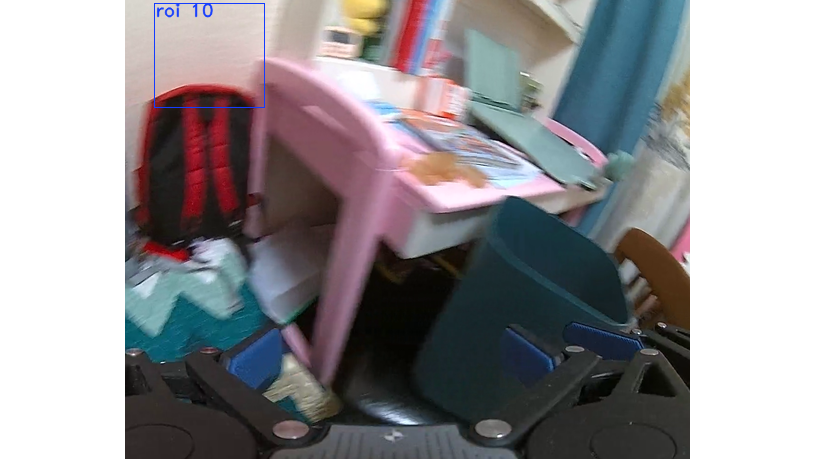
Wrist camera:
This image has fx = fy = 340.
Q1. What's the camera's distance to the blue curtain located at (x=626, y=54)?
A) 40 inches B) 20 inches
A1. A

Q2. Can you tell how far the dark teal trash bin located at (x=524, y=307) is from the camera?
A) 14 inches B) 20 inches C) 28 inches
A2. A

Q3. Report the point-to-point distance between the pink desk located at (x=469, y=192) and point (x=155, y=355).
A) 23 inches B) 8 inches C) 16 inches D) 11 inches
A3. A

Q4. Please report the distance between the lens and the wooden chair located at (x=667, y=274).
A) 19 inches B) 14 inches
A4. A

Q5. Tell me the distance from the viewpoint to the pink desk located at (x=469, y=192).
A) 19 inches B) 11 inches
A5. A

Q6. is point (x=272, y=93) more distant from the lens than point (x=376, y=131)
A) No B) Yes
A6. B

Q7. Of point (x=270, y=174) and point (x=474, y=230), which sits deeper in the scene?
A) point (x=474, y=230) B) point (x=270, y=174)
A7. B

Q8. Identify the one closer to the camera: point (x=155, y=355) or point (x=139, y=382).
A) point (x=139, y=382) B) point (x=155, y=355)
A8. A

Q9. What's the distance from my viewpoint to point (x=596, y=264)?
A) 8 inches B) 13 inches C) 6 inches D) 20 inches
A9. D

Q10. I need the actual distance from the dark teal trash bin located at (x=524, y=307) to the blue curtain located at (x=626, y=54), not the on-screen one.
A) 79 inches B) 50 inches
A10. B

